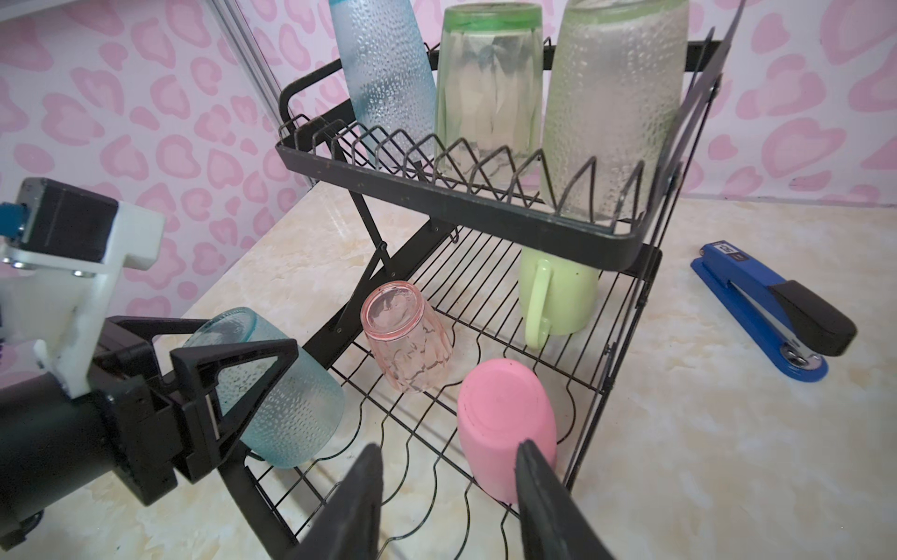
**Question:** From the camera's view, the space between the solid pink cup at [505, 416] and the frosted blue cup at [291, 398] lies on which side of the frosted blue cup at [291, 398], right or left?
**Answer:** Right.

**Question:** To check whether a tray fits between them, you run a ruler from the frosted blue cup at [291, 398] toward the solid pink cup at [505, 416]. Which way in the picture does it point, right or left?
**Answer:** Right.

